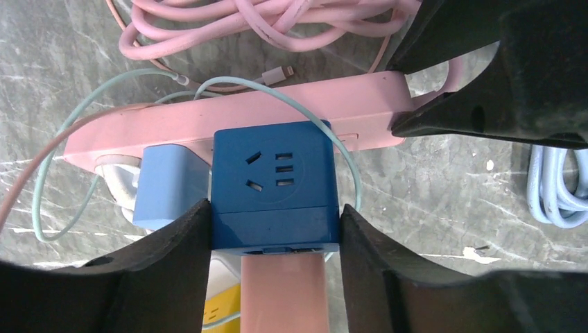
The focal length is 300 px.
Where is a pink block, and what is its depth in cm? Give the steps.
Position in the image: (284, 299)
Edges: (241, 293), (326, 293)
Size in the image = 326 - 241 = 85 px
Physical size ~ 3.9 cm
Depth = focal length * physical size / size in the image = 300 * 3.9 / 85 = 13.8 cm
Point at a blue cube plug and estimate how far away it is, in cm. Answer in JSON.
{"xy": [274, 170], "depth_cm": 13.5}
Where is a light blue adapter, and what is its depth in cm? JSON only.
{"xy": [166, 183], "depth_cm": 14.8}
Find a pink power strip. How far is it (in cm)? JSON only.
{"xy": [374, 105], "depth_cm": 14.9}
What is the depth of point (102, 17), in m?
0.20
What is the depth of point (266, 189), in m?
0.13
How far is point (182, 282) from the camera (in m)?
0.09
